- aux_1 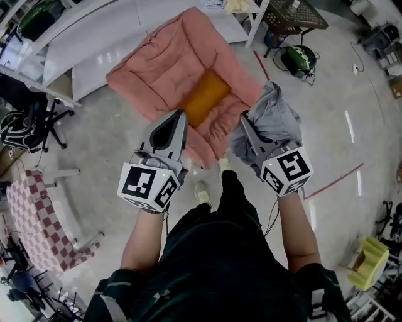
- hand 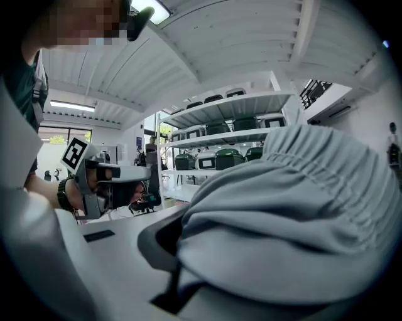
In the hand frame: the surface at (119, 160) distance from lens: 10 feet
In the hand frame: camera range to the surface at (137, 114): 8 feet
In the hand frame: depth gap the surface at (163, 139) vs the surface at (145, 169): 18 feet
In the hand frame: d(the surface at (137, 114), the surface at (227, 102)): 10 feet
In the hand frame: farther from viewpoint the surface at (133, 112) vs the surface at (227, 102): the surface at (133, 112)
